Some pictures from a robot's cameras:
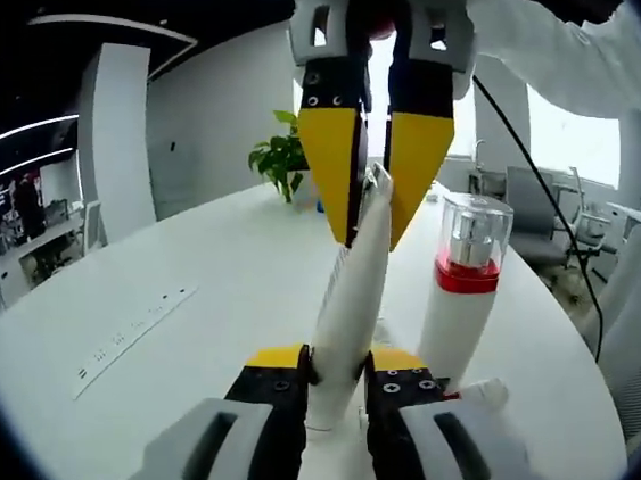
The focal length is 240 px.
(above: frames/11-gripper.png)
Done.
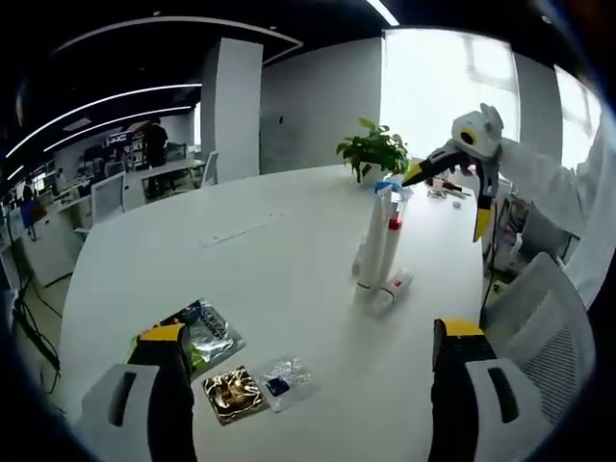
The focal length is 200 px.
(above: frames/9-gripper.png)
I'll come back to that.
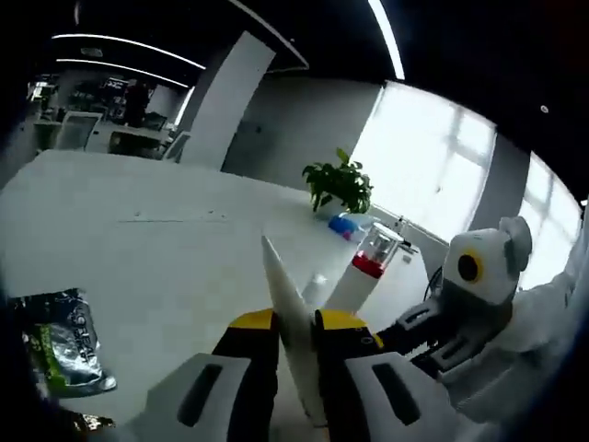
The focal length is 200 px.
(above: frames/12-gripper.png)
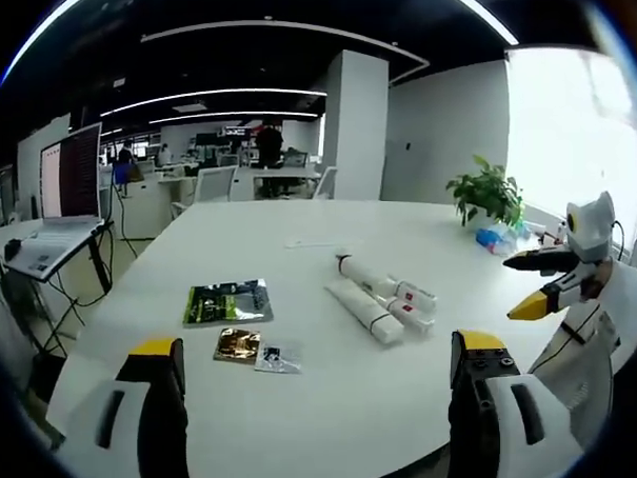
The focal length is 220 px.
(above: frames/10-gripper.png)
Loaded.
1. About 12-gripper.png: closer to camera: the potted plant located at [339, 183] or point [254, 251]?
Point [254, 251].
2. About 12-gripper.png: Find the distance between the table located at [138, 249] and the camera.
224 mm.
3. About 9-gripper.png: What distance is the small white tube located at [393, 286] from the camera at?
311 mm.
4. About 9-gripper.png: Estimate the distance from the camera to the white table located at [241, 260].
413 mm.
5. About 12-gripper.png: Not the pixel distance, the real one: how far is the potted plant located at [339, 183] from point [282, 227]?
427 mm.
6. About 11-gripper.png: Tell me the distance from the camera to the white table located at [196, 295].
342 mm.
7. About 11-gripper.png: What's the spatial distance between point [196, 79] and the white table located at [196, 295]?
3320 mm.
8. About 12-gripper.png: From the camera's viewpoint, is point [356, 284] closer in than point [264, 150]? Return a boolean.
True
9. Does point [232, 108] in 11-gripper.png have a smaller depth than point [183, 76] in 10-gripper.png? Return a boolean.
True
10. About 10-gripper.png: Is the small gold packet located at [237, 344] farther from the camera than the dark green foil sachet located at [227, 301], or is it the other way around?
The dark green foil sachet.
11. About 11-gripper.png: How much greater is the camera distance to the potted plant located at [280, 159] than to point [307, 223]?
142 mm.
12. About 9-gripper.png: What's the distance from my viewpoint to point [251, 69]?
2281 mm.
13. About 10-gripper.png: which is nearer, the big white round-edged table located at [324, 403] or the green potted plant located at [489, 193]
The big white round-edged table.
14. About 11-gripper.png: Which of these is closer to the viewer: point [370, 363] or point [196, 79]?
Point [370, 363].
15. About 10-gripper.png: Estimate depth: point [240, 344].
291 mm.
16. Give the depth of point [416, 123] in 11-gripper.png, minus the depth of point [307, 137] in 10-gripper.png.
-5341 mm.
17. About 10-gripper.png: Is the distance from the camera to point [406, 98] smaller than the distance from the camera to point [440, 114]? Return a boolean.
False
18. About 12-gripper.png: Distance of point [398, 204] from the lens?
2218 mm.
